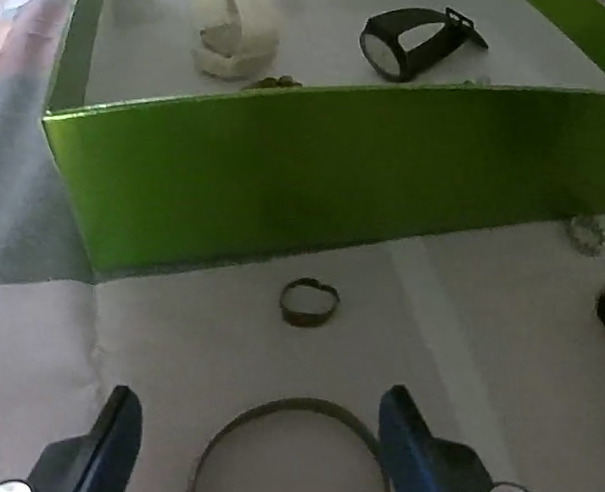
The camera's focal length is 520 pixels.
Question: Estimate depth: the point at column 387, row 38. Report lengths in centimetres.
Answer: 25.3 cm

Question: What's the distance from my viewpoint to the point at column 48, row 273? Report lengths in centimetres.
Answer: 18.0 cm

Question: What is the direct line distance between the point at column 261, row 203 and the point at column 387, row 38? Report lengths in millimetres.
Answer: 135 mm

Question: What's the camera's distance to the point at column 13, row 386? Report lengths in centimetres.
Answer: 15.2 cm

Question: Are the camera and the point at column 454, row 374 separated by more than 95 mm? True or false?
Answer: true

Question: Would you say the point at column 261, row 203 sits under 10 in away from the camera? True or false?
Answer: true

